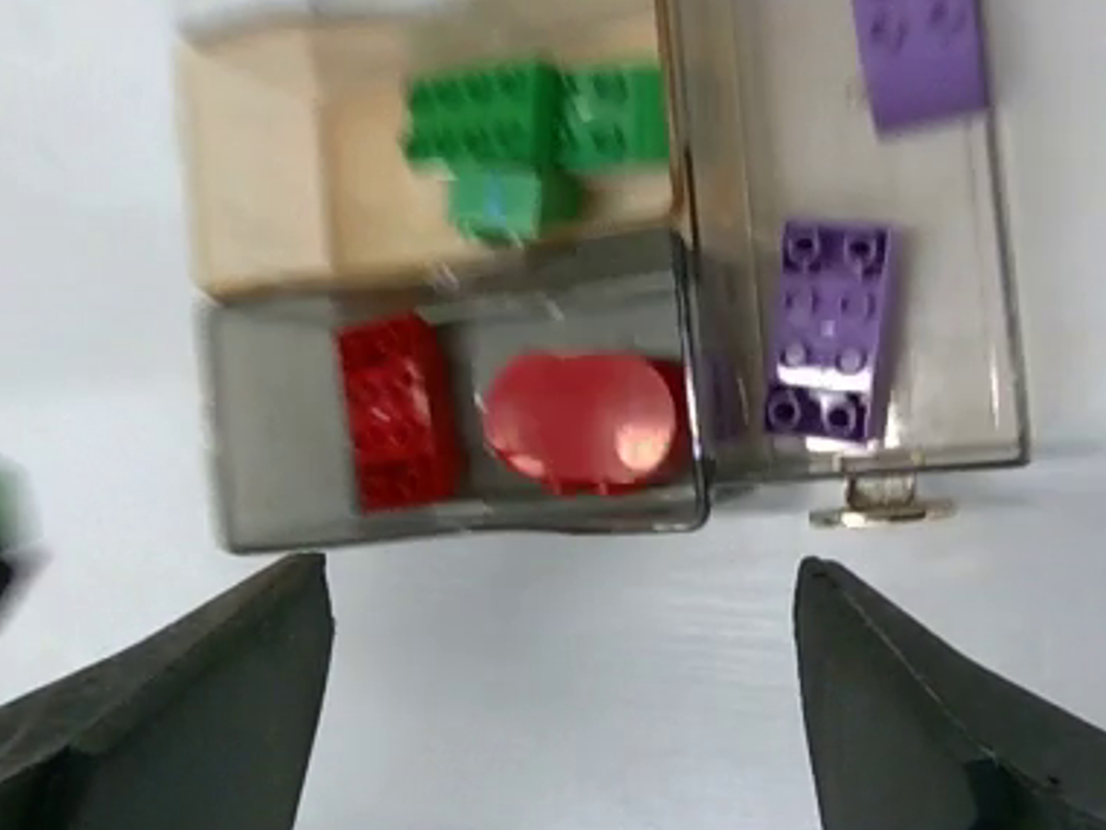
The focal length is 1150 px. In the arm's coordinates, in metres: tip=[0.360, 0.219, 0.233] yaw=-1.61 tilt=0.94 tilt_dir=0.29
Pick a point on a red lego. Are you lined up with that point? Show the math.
Red lego: pixel (397, 397)
Going straight down, the gripper lands at: (866, 504)
Error right in the picture ~ -0.151 m
Error up in the picture ~ 0.031 m
Picture right, in the arm's axes = (cos(yaw), sin(yaw)) = (cos(-1.61), sin(-1.61)) = (-0.039, -0.999)
Picture up, in the arm's axes = (-sin(yaw), cos(yaw)) = (0.999, -0.039)
Move = error right * picture right + error up * picture up = -0.151 * (-0.039, -0.999) + 0.031 * (0.999, -0.039) = (0.037, 0.150) m
New position = tip + move = (0.360, 0.219) + (0.037, 0.150) = (0.397, 0.369) m
Distance to move = sqrt(0.037**2 + 0.150**2) = 0.154 m
Lined up (within 0.02 m)? 0.154 >= 0.02, so no
